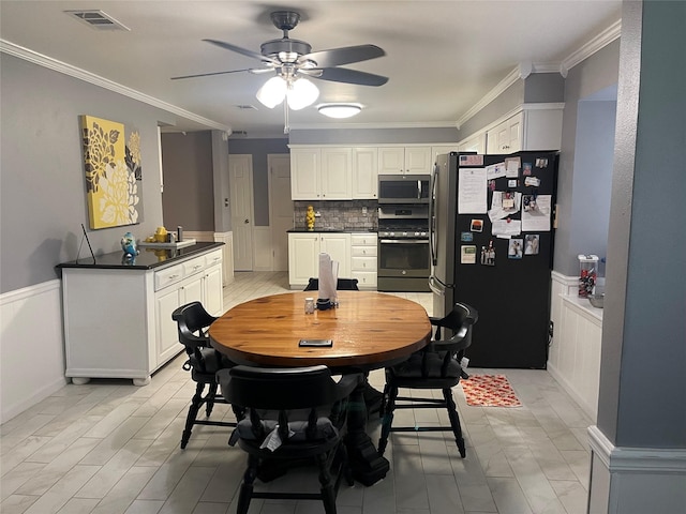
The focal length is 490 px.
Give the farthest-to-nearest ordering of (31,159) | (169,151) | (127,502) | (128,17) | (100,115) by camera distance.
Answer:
(169,151) > (100,115) > (31,159) > (128,17) > (127,502)

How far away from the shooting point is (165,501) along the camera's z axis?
7.48 feet

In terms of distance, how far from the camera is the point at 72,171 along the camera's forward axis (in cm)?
376

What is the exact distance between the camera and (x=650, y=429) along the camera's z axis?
58.3 inches

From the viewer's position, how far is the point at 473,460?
2.62 meters

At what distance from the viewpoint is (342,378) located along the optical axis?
203 cm

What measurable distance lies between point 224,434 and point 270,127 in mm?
5566

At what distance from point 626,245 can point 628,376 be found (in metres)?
0.39

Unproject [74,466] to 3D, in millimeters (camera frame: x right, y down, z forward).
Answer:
(-1410, 1101, 2582)

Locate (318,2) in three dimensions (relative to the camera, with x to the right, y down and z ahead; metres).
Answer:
(-0.12, -1.30, 2.52)

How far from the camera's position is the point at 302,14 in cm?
268

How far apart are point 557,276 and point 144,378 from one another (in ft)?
10.4

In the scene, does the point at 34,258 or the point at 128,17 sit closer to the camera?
the point at 128,17

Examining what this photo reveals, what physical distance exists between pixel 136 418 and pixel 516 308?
9.33ft

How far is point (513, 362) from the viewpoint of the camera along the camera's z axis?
393cm

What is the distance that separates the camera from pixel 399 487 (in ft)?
7.81

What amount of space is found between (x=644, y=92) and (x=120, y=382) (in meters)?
3.71

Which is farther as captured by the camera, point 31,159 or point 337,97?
point 337,97

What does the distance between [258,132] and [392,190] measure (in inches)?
105

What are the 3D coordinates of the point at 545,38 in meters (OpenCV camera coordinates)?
(1.27, -1.38, 3.09)

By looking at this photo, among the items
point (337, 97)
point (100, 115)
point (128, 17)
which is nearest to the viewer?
point (128, 17)

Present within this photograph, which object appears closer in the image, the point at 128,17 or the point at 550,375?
the point at 128,17

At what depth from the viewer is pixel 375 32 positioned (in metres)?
2.99
